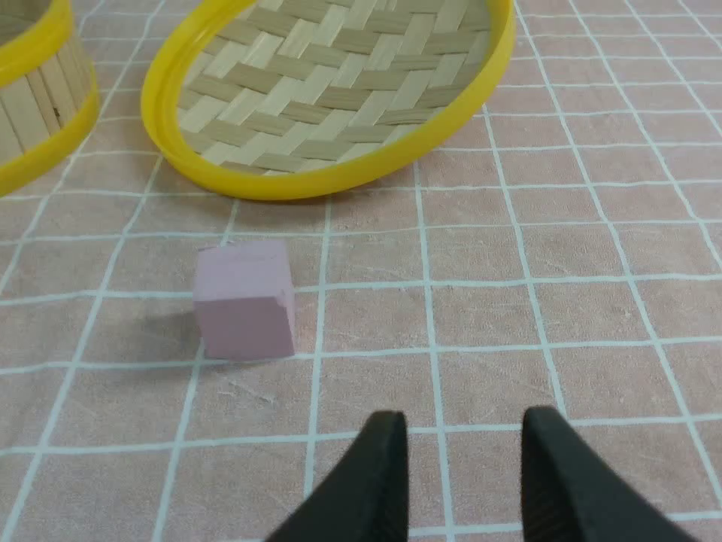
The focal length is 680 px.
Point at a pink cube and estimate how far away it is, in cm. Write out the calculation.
Position in the image: (242, 277)
Edges: (239, 245), (248, 359)
Size in the image = sqrt((248 - 239)^2 + (359 - 245)^2) = 114 px
True size ≈ 4.7 cm
Distance from the camera = focal length * true size / size in the image = 680 * 4.7 / 114 = 28.0 cm
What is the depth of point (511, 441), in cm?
25.4
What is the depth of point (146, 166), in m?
0.38
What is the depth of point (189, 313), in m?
0.30
